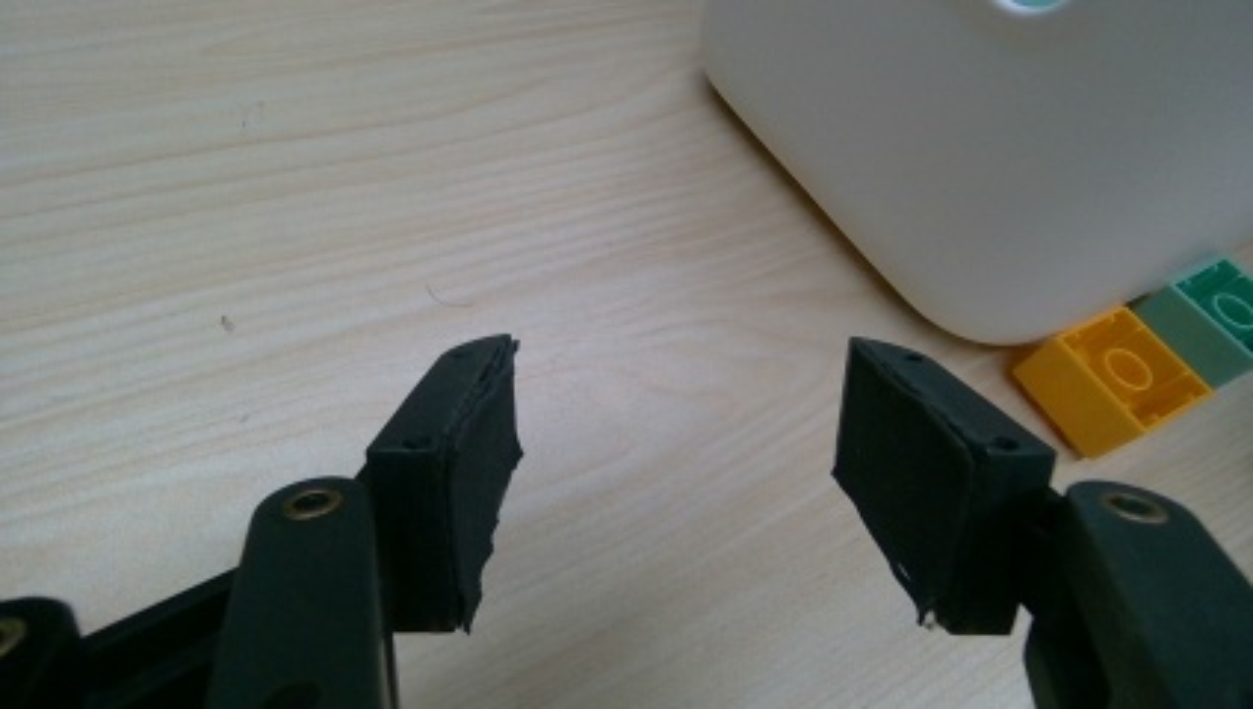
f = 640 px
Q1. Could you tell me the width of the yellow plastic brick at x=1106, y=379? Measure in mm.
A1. I'd put it at 37mm.

